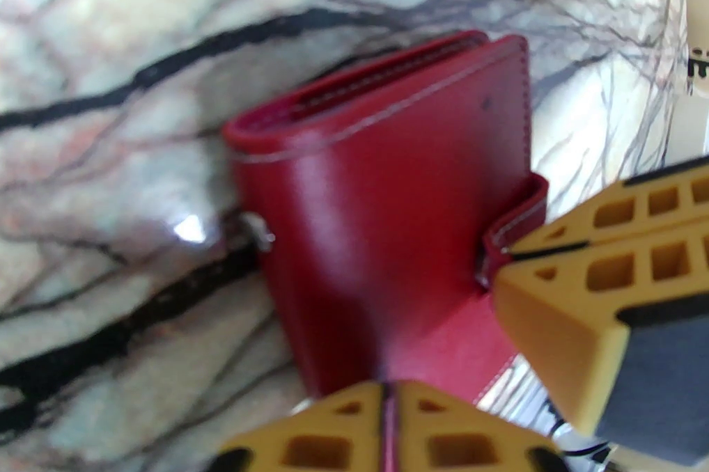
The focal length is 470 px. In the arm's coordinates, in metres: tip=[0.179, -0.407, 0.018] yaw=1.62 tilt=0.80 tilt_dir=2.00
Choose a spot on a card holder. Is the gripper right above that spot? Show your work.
Card holder: pixel (384, 186)
Going straight down, the gripper lands at: (332, 360)
Offset right in the picture ≈ -0.002 m
Offset up in the picture ≈ 0.044 m
Picture right, in the arm's axes = (cos(yaw), sin(yaw)) = (cos(1.62), sin(1.62)) = (-0.049, 0.999)
Picture up, in the arm's axes = (-sin(yaw), cos(yaw)) = (-0.999, -0.049)
Move = offset right × picture right + offset up × picture up = -0.002 × (-0.049, 0.999) + 0.044 × (-0.999, -0.049) = (-0.044, -0.004) m
Target = tip + move = (0.179, -0.407) + (-0.044, -0.004) = (0.135, -0.411) m
Distance to move = √((-0.044)² + (-0.004)²) = 0.044 m
Lined up (within 0.02 m)? 0.044 ≥ 0.02, so no
